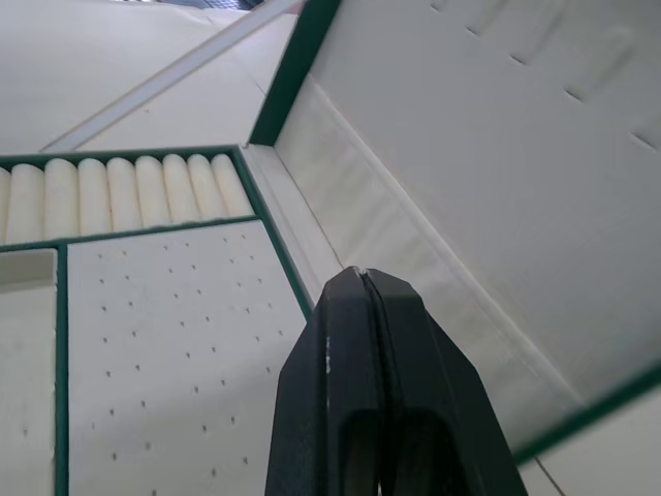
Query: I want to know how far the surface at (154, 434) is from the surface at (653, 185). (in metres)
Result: It's about 0.166 metres.
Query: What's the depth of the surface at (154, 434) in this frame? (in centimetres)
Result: Approximately 13.3 centimetres.
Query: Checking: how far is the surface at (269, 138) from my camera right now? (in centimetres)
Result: About 26.3 centimetres from the camera.
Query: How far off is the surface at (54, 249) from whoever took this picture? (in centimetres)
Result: Its depth is about 17.6 centimetres.
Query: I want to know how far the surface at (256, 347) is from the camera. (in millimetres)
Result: The depth is 162 millimetres.
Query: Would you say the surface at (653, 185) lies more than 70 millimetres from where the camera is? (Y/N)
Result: Y
